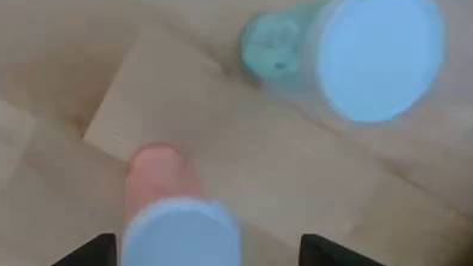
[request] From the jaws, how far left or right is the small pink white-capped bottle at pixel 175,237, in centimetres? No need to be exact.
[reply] 1 centimeter to the left
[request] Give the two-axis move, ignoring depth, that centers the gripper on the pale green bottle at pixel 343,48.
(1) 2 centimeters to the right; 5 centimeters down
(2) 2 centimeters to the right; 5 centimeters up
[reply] (2) 2 centimeters to the right; 5 centimeters up
